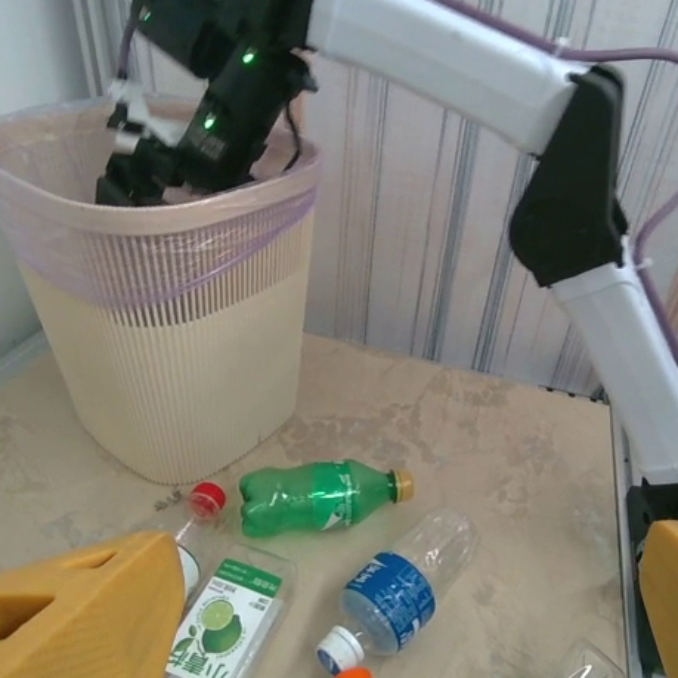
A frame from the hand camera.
Query: Would you say the end effector should go up or down, in its camera view, to point directly at the blue-capped bottle @ (393,596)?
Result: Down.
Query: Compute the distance along the gripper's forward axis from the finger tips to the bin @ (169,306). Report lengths in cm.
Result: Approximately 33.8 cm.
Query: Which way is the bin, left or right of the gripper jaws?
Result: Left.
Query: Horizontal alignment with the green bottle @ (316,495) requires moving which way, left or right?
Result: Left.
